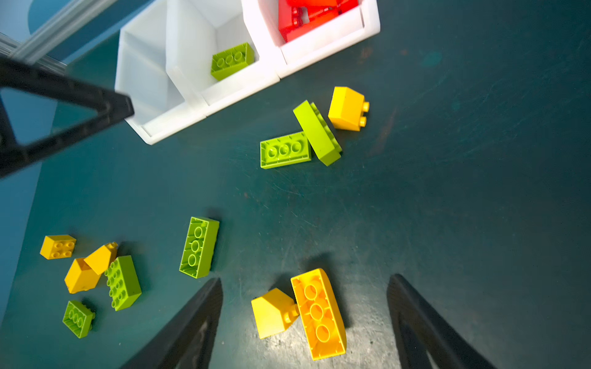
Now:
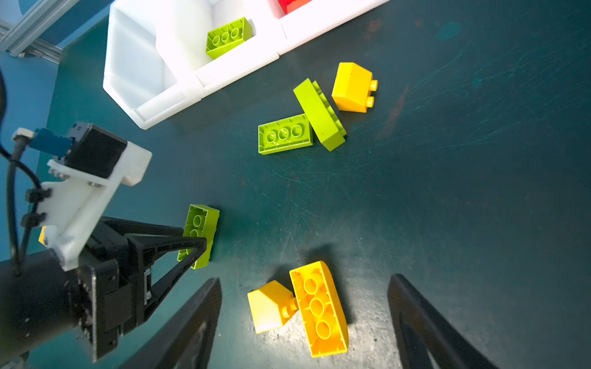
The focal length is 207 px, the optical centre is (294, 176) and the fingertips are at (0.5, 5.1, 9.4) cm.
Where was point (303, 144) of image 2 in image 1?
[302, 160]
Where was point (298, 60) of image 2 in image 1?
[297, 82]
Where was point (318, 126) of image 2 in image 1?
[316, 143]
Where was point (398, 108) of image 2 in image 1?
[388, 127]
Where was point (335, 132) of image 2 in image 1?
[332, 149]
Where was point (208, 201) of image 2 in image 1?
[209, 213]
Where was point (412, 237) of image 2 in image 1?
[403, 245]
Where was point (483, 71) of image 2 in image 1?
[461, 96]
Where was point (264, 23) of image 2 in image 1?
[266, 50]
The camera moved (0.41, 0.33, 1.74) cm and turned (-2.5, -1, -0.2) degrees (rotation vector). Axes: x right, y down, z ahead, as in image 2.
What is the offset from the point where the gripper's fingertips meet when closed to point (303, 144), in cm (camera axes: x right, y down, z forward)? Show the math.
Same point in image 1: (302, 160)
Lens distortion: small
Corrected for the turn = (302, 160) rotated by (2.5, 1, 0.2) degrees = (306, 151)
Shift in y = 151 - 144 = 7 px, too small to triangulate
Depth ≈ 22.1 cm
Right of the camera ≈ 0.9 cm
Down from the camera ≈ -3.2 cm
Offset = (right, down, depth) - fingertips = (0.9, -3.2, 22.1) - (0.5, 5.1, 9.4) = (0.4, -8.3, 12.7) cm
Would the fingertips close on that exact spot? no
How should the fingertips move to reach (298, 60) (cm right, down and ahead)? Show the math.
Same point in image 1: (297, 82)
Lens distortion: small, but non-square pixels can throw off triangulation
Depth ≈ 25.4 cm
Right of the camera ≈ 0.4 cm
Down from the camera ≈ -13.3 cm
Offset = (right, down, depth) - fingertips = (0.4, -13.3, 25.4) - (0.5, 5.1, 9.4) = (-0.1, -18.4, 16.0) cm
Would the fingertips close on that exact spot? no
